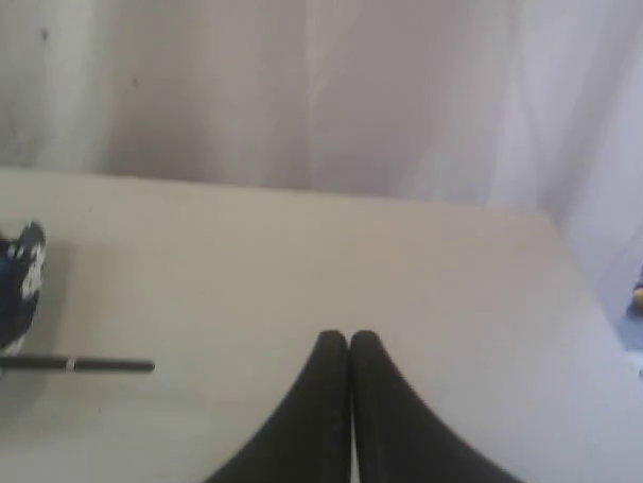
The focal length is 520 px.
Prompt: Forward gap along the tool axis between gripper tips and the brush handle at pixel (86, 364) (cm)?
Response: 23.7 cm.

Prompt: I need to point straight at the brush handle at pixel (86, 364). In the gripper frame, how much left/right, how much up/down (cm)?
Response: 18.7 cm left; 15.7 cm down.

